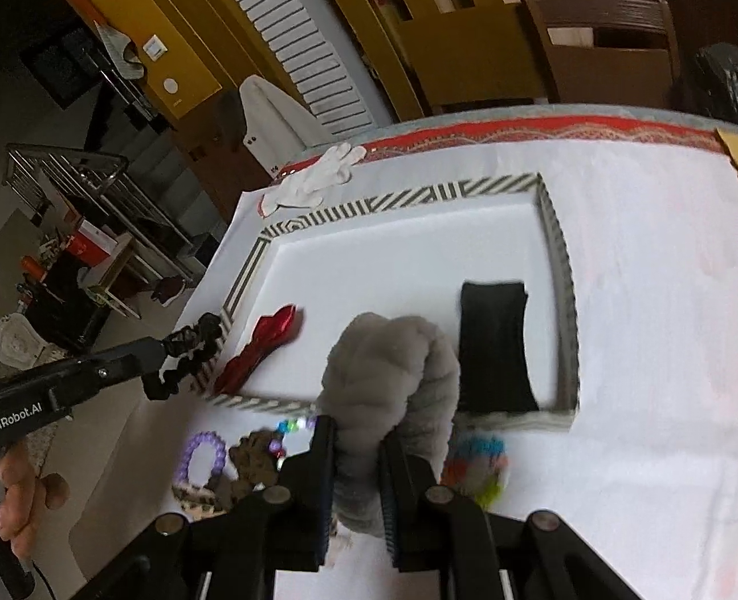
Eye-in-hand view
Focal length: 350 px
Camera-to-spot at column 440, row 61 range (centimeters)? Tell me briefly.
Estimated at 75.8 cm.
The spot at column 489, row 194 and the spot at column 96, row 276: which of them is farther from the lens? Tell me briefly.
The spot at column 96, row 276 is further.
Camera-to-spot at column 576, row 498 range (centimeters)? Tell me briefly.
15.7 cm, roughly.
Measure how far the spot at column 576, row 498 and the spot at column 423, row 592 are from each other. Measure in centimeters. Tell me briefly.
Estimated: 11.0 cm.
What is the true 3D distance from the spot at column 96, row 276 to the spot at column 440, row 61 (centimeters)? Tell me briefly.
My estimate is 264.6 cm.
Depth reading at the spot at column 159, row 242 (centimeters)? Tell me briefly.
About 210.3 cm.
